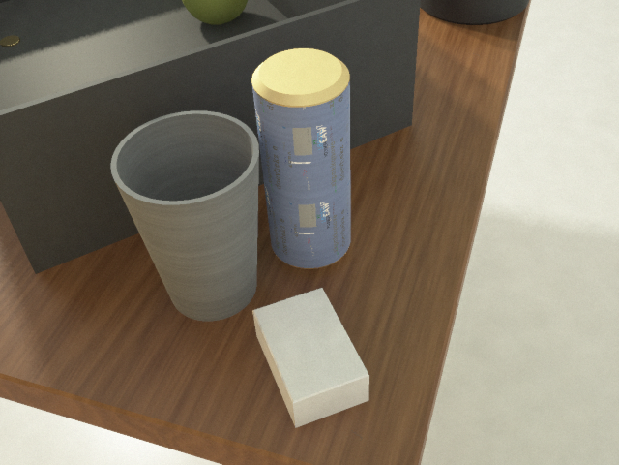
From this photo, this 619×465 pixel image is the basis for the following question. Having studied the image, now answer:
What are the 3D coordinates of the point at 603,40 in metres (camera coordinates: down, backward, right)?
(-0.588, -2.190, 0.899)

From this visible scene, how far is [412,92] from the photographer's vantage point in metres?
0.543

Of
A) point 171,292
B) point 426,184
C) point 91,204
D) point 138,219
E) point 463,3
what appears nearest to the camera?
point 138,219

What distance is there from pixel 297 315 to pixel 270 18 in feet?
1.254

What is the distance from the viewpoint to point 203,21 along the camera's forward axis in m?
0.670

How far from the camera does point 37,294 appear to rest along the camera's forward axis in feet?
1.505

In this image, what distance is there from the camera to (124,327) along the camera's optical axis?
43.6 cm

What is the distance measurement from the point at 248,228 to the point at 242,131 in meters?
0.054

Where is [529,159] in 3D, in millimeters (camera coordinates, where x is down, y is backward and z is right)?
(-185, -1811, 557)

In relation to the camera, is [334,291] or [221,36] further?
[221,36]

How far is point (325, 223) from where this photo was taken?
43.1 centimetres

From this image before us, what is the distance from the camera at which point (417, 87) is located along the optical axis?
0.602m

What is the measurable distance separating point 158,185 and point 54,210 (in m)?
0.076

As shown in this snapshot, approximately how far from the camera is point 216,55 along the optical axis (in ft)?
1.434

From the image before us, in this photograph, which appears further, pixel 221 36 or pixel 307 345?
pixel 221 36

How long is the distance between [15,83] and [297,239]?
34.2 cm

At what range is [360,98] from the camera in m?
0.520
